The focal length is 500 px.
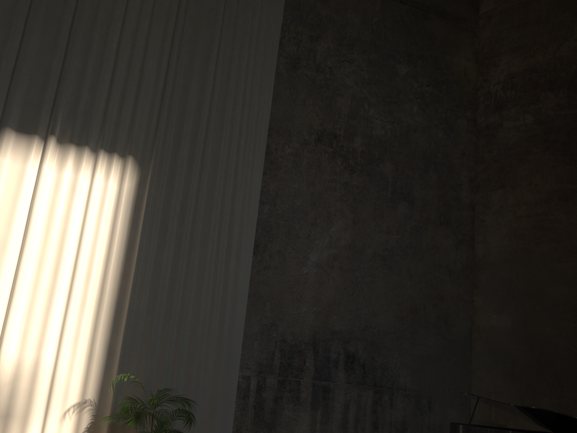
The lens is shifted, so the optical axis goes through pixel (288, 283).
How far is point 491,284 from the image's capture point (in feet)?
27.4

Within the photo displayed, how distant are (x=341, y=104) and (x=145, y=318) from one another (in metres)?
4.83

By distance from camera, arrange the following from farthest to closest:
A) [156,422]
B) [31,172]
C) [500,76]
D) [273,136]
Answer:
[500,76], [273,136], [31,172], [156,422]

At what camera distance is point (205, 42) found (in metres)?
7.69

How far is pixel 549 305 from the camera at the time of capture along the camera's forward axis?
7802 mm

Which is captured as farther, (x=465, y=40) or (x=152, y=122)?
(x=465, y=40)

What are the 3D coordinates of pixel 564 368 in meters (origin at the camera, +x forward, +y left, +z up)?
(7.53, -4.20, -1.29)

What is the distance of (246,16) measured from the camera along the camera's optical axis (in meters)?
7.98

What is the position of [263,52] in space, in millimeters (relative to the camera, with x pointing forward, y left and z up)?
(7980, 395, 3717)

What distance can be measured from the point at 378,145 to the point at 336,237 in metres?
1.90

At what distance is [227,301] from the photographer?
23.1 feet

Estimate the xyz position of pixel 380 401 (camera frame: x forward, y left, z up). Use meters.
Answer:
(7.66, -1.42, -1.83)

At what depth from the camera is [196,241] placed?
7.07 m

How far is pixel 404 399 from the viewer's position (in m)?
7.79

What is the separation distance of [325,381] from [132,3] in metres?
6.37

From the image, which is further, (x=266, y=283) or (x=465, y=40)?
(x=465, y=40)

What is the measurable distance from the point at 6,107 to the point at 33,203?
1.38 meters

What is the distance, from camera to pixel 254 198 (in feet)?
24.6

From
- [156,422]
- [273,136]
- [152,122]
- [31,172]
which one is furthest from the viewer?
[273,136]

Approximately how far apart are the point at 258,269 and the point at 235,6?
14.1 ft

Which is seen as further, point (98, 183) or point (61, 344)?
point (98, 183)

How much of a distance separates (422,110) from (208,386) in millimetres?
6108

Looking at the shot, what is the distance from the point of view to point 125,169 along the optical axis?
6940 mm
